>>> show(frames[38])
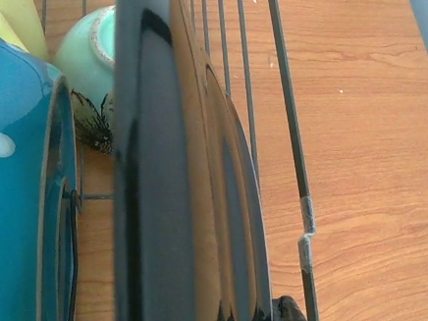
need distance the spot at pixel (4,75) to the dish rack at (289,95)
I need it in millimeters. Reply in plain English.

The segment joining the spot at pixel (4,75) and the dish rack at (289,95) has a length of 286 millimetres.

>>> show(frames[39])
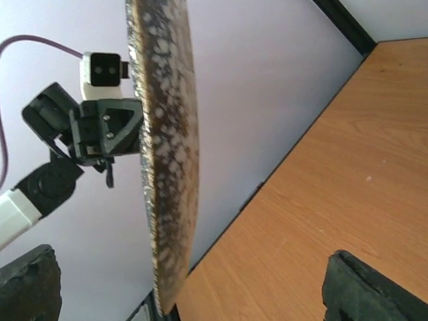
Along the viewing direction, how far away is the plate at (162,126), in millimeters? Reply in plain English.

The plate at (162,126) has a depth from the camera of 114 millimetres.

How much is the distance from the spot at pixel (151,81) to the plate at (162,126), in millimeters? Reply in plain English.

Going straight from the spot at pixel (151,81) to the plate at (162,126) covers 15 millimetres.

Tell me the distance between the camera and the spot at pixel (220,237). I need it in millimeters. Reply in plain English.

Along the camera's viewing axis, the spot at pixel (220,237) is 793 millimetres out.

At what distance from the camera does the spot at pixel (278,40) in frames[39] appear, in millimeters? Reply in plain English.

In camera coordinates, the spot at pixel (278,40) in frames[39] has a depth of 760 millimetres.

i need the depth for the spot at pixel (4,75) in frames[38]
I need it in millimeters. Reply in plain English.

The distance between the lens and the spot at pixel (4,75) in frames[38] is 124 millimetres.

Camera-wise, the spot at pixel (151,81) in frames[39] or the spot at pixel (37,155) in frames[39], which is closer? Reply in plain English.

Between the spot at pixel (37,155) in frames[39] and the spot at pixel (151,81) in frames[39], the nearer to the camera turns out to be the spot at pixel (151,81) in frames[39].

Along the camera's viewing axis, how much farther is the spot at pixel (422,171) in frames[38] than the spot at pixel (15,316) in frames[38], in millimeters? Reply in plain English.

The extra depth of the spot at pixel (422,171) in frames[38] over the spot at pixel (15,316) in frames[38] is 290 millimetres.

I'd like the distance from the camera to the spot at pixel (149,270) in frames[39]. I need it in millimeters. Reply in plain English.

The depth of the spot at pixel (149,270) in frames[39] is 825 millimetres.

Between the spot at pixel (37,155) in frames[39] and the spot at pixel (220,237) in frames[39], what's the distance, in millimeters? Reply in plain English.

The direct distance between the spot at pixel (37,155) in frames[39] and the spot at pixel (220,237) in frames[39] works out to 428 millimetres.

